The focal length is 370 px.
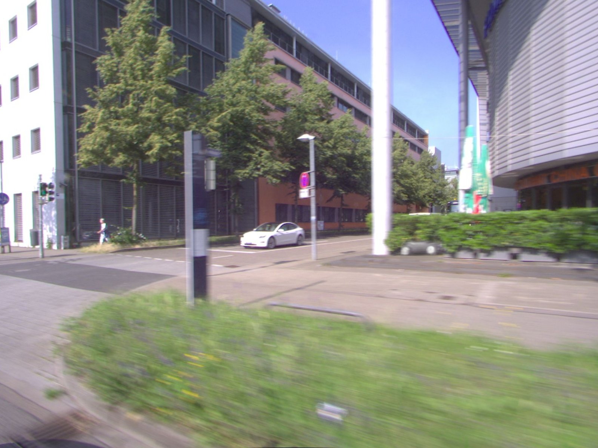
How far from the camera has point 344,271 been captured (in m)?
10.5

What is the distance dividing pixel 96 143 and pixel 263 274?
11.4m

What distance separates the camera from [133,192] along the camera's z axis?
2365 centimetres

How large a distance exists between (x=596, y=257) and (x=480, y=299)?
4.73m

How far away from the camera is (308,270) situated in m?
10.9

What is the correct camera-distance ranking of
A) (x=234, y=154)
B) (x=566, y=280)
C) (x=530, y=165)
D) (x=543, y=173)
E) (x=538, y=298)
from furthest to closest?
(x=234, y=154), (x=543, y=173), (x=530, y=165), (x=566, y=280), (x=538, y=298)

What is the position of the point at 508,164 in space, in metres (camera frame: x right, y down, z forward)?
(10.62, -2.89, 18.93)

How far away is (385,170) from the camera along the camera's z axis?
12.1 meters

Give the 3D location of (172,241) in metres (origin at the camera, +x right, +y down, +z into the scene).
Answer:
(-7.66, 1.02, 21.99)

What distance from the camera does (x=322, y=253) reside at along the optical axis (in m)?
17.1

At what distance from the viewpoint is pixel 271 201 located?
36039 mm

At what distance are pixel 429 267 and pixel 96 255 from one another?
1396cm

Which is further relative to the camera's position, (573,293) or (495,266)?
(495,266)

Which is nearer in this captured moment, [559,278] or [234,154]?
[559,278]

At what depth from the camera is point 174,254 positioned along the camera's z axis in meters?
16.5

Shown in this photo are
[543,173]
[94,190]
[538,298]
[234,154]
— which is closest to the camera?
[538,298]

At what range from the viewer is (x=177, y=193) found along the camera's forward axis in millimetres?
27808

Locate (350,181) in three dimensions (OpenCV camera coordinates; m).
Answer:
(5.62, -4.47, 40.22)

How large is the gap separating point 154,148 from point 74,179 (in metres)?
7.22

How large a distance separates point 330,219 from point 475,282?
38519 millimetres

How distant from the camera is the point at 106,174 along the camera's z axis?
2205 cm

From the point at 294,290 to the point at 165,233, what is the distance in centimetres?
2018

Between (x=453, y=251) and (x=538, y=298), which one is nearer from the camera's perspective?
(x=538, y=298)
